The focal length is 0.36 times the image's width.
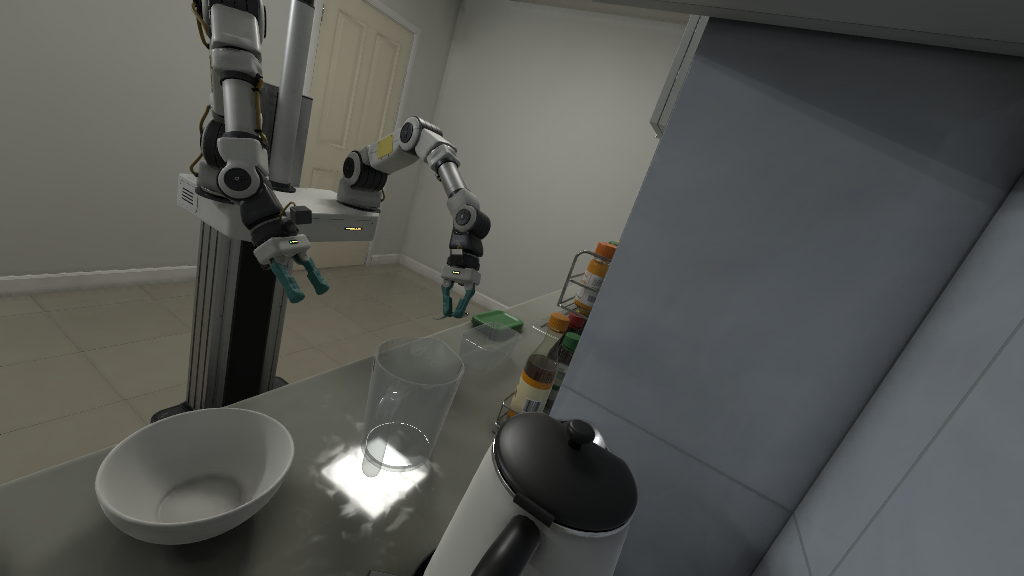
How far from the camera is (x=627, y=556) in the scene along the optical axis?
450 mm

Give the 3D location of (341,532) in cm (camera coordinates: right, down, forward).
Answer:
(-18.4, 26.4, 42.4)

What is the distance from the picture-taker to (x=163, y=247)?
2280mm

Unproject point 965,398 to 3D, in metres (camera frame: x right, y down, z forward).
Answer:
(0.273, 0.067, 0.236)

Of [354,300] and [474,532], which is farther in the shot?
[354,300]

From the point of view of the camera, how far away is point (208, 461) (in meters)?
0.432

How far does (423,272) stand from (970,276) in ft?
12.663

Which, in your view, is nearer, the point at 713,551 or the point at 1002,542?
the point at 1002,542

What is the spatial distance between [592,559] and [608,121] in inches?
123.26

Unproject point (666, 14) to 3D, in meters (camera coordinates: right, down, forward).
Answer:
(1.027, -1.818, 2.605)

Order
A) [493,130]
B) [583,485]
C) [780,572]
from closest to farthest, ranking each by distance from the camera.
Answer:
[583,485] < [780,572] < [493,130]

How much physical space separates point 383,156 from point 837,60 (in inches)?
37.53

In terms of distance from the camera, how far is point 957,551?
197 mm

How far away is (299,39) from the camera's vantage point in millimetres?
960

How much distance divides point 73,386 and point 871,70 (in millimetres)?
2344

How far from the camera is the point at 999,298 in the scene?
9.69 inches

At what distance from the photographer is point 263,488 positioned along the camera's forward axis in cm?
41.6

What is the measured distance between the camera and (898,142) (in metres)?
0.305

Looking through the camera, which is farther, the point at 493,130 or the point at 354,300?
the point at 493,130

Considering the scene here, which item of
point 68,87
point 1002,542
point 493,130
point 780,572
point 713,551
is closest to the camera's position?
point 1002,542

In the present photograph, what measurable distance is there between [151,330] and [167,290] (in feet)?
1.572

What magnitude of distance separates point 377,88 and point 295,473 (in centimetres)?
323.8

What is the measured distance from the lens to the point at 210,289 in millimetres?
1105
